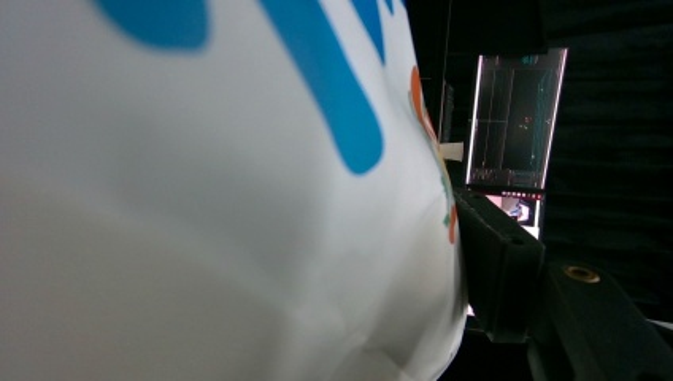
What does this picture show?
A close-up of a white, slightly wrinkled surface with blue and orange markings fills the left side, with black gripper parts and glowing screens against a dark background on the right.
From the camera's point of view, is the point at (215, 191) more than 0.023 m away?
Yes
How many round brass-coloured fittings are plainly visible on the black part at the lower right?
There is one.
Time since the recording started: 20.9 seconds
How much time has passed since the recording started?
20.9 seconds
